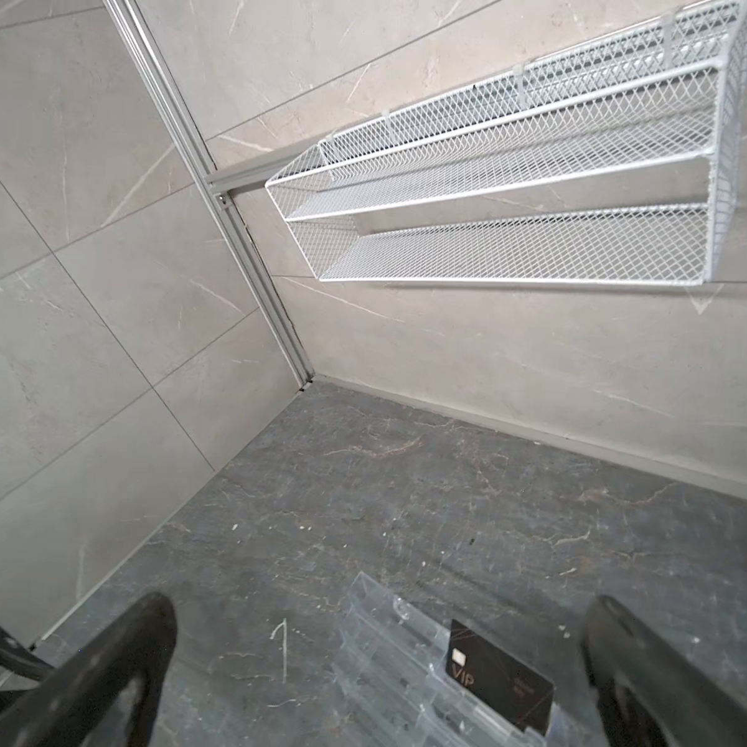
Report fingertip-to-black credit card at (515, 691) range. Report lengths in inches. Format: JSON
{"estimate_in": 11.9}
